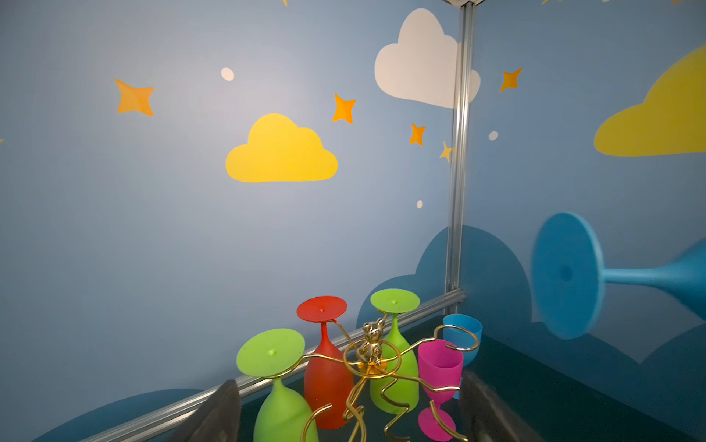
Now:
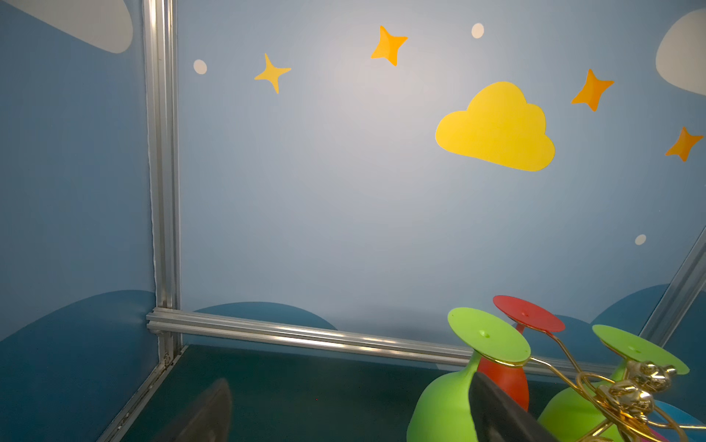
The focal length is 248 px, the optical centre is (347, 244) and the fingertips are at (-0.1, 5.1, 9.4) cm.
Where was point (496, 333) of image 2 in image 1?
[279, 348]
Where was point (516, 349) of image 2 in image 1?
[291, 356]
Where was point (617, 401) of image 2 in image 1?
[365, 357]
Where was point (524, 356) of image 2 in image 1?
[296, 359]
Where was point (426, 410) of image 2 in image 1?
[257, 438]
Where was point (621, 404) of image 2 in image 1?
[367, 358]
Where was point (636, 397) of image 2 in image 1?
[372, 348]
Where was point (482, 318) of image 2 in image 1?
[273, 337]
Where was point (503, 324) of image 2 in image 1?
[291, 334]
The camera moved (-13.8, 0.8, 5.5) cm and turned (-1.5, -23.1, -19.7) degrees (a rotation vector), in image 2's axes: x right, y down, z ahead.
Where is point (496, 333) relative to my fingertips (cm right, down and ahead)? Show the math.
Same point in image 1: (279, 348)
Lens distortion: small
Corrected for the turn = (279, 348) rotated by (1.5, 23.1, 19.7) degrees = (351, 325)
Disparity in x = 351 − 496 = -145 px
Pixels from centre = 351 − 347 = 4 px
Depth = (focal length × move right − pixels from centre × move ahead) ÷ disparity = (248 × (-13.8) − 4 × 5.5) ÷ (-145) = (-3422.4 − 22) ÷ (-145) = -3444.4 ÷ (-145) = 23.8 cm
Right of the camera ≈ 14.3 cm
Down from the camera ≈ 7.9 cm
Offset = (right, down, depth) − fingertips = (14.3, 7.9, 23.8) − (-0.1, 5.1, 9.4) = (14.4, 2.8, 14.4) cm
Between the fingers? no
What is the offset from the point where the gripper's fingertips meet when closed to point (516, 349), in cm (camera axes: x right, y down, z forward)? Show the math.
Same point in image 1: (291, 356)
Lens distortion: small
Corrected for the turn = (291, 356) rotated by (1.5, 23.1, 19.7) degrees = (358, 337)
Disparity in x = 358 − 516 = -158 px
Pixels from centre = 358 − 347 = 11 px
Depth = (focal length × move right − pixels from centre × move ahead) ÷ disparity = (248 × (-13.8) − 11 × 5.5) ÷ (-158) = (-3422.4 − 60.5) ÷ (-158) = -3482.9 ÷ (-158) = 22.0 cm
Right of the camera ≈ 15.0 cm
Down from the camera ≈ 8.6 cm
Offset = (right, down, depth) − fingertips = (15.0, 8.6, 22.0) − (-0.1, 5.1, 9.4) = (15.1, 3.5, 12.6) cm
Between the fingers? no
